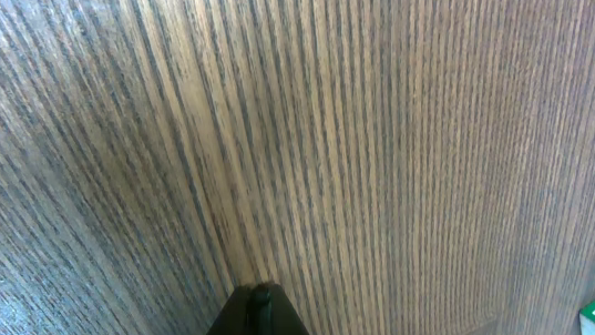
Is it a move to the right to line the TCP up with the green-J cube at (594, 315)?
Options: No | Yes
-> Yes
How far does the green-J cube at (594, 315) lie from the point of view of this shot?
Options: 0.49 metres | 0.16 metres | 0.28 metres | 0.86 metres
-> 0.16 metres
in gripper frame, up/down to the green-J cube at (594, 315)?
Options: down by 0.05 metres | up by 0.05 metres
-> down by 0.05 metres
